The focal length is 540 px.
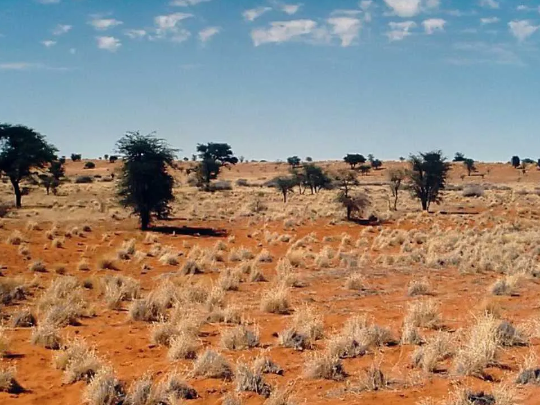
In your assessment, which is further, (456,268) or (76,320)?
(456,268)

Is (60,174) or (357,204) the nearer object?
(357,204)

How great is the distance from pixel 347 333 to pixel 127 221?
2852 centimetres

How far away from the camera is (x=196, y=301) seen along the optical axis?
14.3 meters

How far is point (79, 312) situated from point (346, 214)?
98.2 feet

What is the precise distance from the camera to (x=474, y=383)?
779cm

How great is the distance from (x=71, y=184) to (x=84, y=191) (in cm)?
1533

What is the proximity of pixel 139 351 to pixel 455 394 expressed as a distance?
5965 mm

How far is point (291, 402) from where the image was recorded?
7225 mm

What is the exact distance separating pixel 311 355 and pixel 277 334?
1802 mm

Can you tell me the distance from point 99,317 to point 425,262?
1280cm

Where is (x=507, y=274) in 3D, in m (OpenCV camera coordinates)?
(8.07, 2.43, 17.81)

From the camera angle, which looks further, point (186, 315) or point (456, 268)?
point (456, 268)

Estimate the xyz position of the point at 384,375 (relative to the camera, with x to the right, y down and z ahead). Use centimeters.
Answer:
(179, 271, 831)

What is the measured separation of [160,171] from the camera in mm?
34346

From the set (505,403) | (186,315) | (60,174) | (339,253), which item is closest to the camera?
(505,403)

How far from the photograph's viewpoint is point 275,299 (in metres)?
13.7

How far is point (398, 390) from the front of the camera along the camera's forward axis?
782cm

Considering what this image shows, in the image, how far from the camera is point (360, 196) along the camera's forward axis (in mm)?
42389

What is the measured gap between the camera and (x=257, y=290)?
16707mm

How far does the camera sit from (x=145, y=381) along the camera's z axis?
7908 millimetres

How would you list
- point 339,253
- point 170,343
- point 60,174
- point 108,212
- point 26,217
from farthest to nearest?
point 60,174, point 108,212, point 26,217, point 339,253, point 170,343

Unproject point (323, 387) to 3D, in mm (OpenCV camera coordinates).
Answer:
(823, 2834, 8189)
